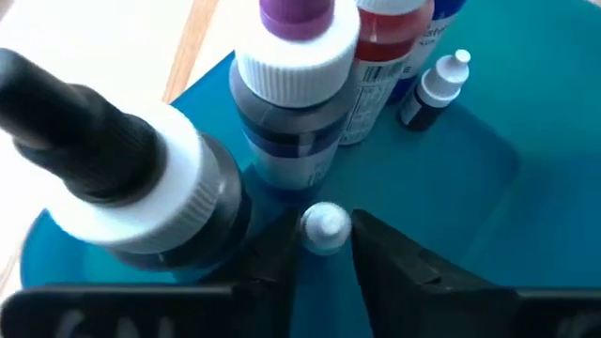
- Report x, y, z in cm for the small dropper bottle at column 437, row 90, relative to the camera, with axes x forward, y right, z up.
= 12.4, 5.5, 3.3
